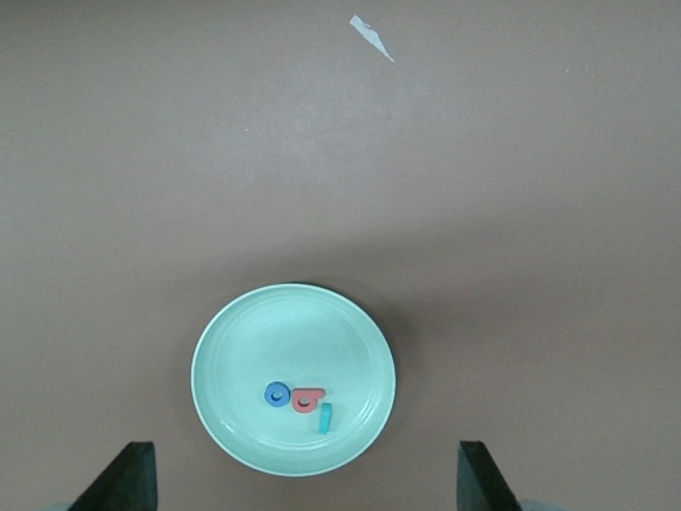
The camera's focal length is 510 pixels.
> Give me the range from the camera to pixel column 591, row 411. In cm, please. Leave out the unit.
52.3
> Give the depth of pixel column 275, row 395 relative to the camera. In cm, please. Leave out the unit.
51.9
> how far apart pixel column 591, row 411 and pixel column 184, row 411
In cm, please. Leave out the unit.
42.1
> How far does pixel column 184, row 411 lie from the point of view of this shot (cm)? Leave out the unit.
52.7
